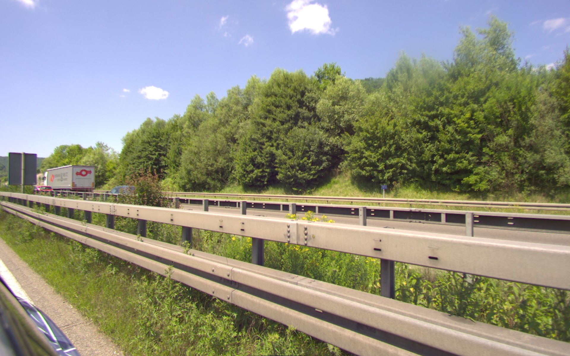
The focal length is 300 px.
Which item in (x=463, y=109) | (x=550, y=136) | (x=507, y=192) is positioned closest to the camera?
(x=550, y=136)

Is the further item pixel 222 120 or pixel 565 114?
pixel 222 120

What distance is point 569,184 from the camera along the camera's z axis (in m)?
17.3

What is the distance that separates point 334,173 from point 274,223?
20219 mm

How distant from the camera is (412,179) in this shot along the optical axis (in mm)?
24091

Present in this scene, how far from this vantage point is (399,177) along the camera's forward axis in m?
23.9

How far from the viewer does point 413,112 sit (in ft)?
75.1

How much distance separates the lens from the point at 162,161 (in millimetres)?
51064

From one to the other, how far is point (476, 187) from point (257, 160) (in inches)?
814

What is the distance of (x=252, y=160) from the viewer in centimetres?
3335

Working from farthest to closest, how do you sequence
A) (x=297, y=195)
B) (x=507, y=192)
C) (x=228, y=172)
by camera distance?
1. (x=228, y=172)
2. (x=297, y=195)
3. (x=507, y=192)

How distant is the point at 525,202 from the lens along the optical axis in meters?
14.4

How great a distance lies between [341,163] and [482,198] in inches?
525

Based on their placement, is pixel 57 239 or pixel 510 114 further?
pixel 510 114

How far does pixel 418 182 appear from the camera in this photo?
2313 cm

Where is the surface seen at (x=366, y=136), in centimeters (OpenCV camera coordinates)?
(718, -333, 2476)

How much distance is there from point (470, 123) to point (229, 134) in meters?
26.9

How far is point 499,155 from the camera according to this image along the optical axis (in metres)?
20.2

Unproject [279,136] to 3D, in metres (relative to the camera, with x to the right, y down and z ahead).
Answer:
(-0.08, -4.15, 30.94)

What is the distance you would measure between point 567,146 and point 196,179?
3555 centimetres

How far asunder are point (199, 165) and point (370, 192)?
21.5 m

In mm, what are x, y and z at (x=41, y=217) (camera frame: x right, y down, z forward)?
(-5946, 971, 7351)
